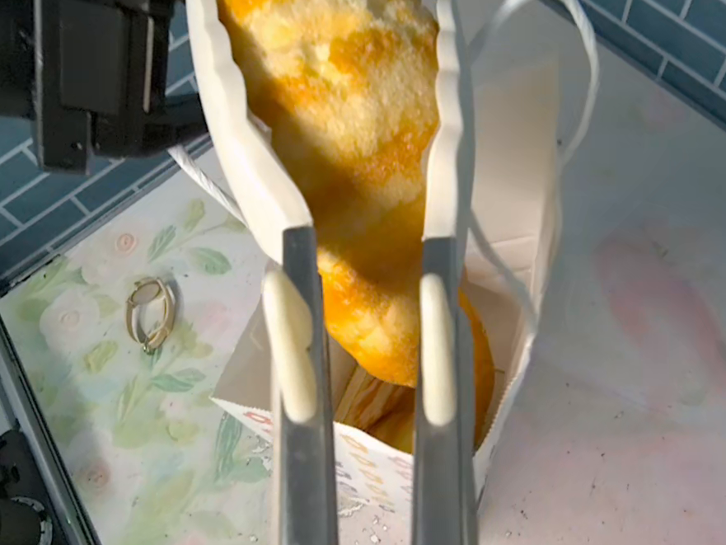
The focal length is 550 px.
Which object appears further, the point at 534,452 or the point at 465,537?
the point at 534,452

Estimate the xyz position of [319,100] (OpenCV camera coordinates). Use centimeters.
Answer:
(-1.1, -3.9, 14.3)

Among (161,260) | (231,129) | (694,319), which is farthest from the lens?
(161,260)

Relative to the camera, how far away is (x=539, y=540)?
43.4 cm

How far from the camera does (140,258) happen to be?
62.5 cm

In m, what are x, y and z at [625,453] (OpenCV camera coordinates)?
(0.221, 0.144, 0.456)

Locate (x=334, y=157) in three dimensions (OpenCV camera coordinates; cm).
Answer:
(-0.7, -2.6, 14.3)

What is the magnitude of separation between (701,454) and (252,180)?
1.540 ft

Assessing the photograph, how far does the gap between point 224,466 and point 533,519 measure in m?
0.275

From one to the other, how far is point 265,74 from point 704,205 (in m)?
0.542

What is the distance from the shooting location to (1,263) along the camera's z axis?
2.223 ft

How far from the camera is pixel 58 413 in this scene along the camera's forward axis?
0.554 m

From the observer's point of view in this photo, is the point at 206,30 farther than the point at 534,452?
No

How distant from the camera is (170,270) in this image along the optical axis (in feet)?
2.005

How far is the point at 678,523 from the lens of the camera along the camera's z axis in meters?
0.425

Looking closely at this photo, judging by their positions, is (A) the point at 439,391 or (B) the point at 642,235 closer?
(A) the point at 439,391

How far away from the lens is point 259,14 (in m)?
0.146

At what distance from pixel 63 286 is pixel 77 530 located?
0.833 feet

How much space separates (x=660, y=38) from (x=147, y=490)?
689 mm

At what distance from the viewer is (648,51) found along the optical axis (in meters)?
0.653

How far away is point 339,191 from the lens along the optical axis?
0.472 ft

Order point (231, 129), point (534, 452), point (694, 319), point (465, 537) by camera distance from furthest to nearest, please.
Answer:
point (694, 319) > point (534, 452) > point (231, 129) > point (465, 537)

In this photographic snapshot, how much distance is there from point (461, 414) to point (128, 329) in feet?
1.821
